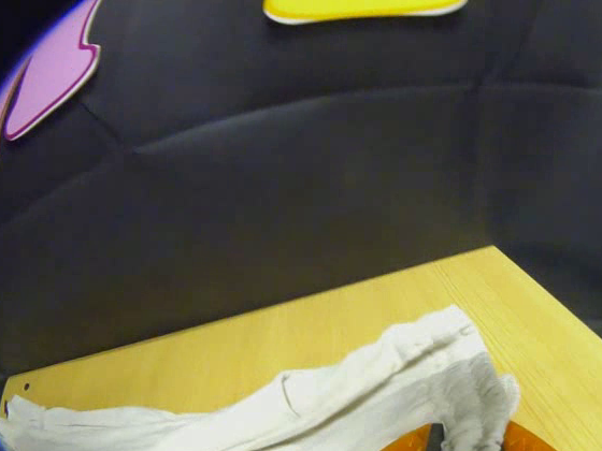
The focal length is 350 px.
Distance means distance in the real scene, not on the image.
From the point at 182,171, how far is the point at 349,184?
0.186 metres

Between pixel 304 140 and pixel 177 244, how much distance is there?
0.651ft

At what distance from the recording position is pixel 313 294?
457 millimetres

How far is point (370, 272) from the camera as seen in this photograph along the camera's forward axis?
44.6 centimetres

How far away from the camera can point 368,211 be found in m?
0.397

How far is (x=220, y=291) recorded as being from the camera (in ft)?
1.444

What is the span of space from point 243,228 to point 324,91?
187 mm

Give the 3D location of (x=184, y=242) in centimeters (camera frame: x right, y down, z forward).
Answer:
(-14.3, 1.6, 40.0)

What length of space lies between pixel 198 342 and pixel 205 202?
20.5 cm

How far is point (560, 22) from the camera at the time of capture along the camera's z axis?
0.236 metres

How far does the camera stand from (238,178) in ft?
1.190

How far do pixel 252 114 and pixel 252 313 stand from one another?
0.286 m

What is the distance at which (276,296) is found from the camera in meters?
0.454

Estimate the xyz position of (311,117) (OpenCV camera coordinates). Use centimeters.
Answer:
(0.2, -11.7, 32.4)

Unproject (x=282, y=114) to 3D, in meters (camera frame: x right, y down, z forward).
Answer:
(-0.027, -0.119, 0.321)

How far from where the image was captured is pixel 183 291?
1.417ft

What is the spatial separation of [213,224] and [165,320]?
181mm

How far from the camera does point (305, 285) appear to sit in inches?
17.70

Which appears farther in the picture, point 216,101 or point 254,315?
point 254,315
